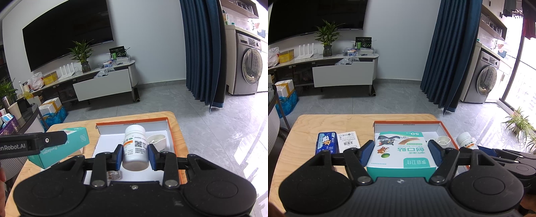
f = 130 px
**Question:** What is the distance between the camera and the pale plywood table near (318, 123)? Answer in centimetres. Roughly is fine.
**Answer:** 38 cm.

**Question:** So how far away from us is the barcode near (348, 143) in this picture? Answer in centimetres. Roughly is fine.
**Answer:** 31 cm.

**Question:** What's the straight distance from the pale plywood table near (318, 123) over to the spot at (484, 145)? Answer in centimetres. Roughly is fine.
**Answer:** 129 cm.

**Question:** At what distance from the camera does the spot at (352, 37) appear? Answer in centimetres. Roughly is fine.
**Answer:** 121 cm.

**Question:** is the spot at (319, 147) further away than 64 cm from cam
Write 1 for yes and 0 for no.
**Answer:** 0

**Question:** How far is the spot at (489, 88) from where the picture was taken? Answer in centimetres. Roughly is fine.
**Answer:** 161 cm.

